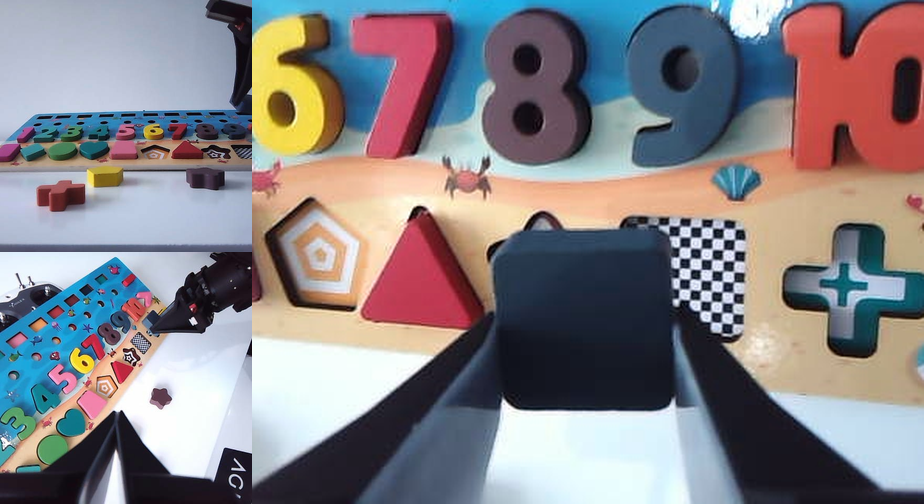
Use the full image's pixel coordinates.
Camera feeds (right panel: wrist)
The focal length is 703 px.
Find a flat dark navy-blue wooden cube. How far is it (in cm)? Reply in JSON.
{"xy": [584, 317], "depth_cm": 11.0}
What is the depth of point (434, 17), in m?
0.199
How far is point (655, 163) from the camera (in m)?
0.189
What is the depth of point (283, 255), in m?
0.234
